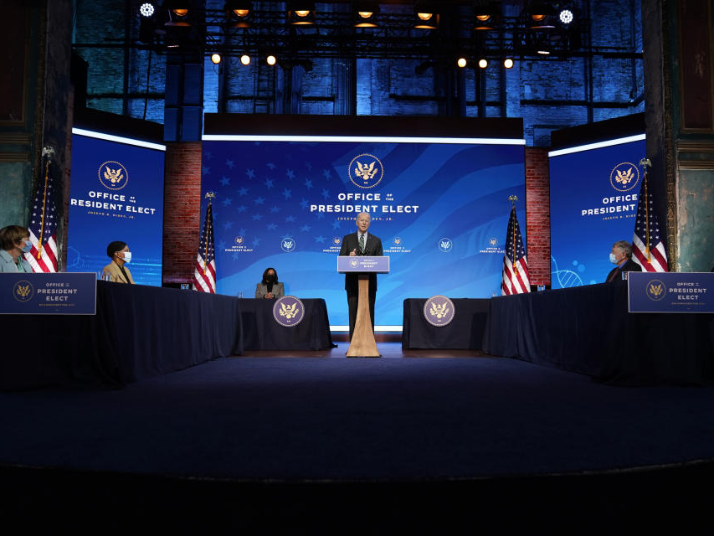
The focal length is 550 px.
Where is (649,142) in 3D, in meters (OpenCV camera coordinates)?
(3.57, -1.52, 6.67)

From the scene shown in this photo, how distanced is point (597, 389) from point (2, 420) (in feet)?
11.1

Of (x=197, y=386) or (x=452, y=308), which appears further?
(x=452, y=308)

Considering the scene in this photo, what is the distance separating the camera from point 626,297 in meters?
3.88

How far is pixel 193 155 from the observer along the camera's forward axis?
1134cm

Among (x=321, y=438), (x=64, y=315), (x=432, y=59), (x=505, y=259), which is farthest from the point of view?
(x=432, y=59)

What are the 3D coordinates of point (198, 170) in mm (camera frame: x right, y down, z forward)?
(-3216, -1983, 11288)

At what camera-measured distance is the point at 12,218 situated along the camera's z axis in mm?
6337

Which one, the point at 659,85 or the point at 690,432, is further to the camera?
the point at 659,85

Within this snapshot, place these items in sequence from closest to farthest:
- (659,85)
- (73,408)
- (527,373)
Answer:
(73,408)
(527,373)
(659,85)

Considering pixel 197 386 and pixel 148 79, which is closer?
pixel 197 386

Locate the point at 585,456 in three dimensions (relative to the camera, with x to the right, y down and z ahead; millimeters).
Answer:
(775, 637, 1861)

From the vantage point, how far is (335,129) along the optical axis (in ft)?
35.5

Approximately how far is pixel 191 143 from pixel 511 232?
22.7 ft

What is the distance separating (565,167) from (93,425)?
1045cm

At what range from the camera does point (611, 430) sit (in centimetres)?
231

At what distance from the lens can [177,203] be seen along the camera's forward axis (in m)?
11.2

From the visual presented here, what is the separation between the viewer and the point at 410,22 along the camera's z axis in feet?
31.3

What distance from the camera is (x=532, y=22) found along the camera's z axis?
9701 millimetres

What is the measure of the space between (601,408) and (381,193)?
26.9 feet

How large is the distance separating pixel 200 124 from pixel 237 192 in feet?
6.98

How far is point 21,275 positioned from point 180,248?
7.67 m

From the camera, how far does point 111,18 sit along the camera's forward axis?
12.6 m
